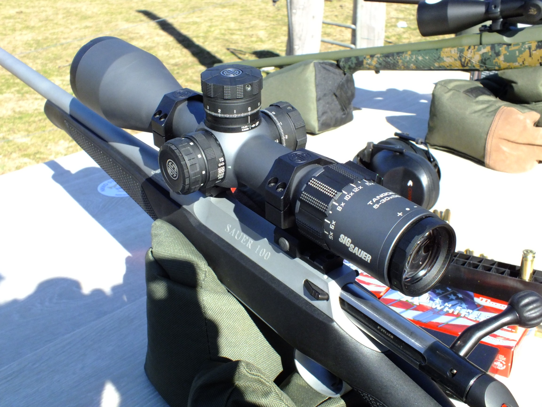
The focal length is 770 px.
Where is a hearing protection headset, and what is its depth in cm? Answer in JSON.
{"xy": [405, 167], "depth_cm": 92.3}
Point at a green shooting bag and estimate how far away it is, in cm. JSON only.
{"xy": [312, 93], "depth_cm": 122.2}
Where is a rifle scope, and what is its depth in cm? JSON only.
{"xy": [263, 161], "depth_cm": 62.1}
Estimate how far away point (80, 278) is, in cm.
86.2
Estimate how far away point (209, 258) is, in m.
0.674
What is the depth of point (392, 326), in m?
0.571
